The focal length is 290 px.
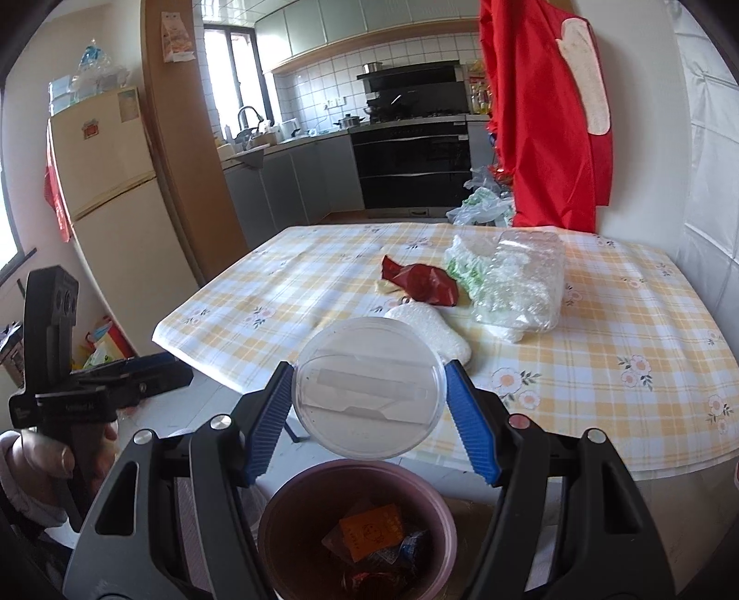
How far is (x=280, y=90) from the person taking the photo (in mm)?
2285

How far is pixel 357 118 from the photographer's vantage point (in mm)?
2248

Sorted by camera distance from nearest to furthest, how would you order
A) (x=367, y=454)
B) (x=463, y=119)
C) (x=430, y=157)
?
(x=367, y=454), (x=463, y=119), (x=430, y=157)

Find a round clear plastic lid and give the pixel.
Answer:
[370, 388]

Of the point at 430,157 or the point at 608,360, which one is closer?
the point at 608,360

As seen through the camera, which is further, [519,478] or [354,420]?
[354,420]

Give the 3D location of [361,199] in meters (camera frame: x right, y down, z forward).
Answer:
(-0.071, -0.805, 2.279)

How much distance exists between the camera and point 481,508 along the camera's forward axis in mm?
473

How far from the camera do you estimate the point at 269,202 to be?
1724 mm

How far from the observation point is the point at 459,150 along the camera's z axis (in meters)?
1.76

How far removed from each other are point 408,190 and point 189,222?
1588 millimetres

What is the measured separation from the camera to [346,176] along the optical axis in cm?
219.1

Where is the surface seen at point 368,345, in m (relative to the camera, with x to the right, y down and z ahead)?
(-0.001, 0.023, 0.128)

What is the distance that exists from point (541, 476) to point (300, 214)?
85.90 inches

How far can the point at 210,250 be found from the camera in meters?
1.26

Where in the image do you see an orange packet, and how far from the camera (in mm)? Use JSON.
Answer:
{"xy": [372, 531], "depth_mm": 334}

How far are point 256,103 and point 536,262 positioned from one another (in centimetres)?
300.4

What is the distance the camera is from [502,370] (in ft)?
1.04

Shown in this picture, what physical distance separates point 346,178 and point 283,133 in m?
0.93
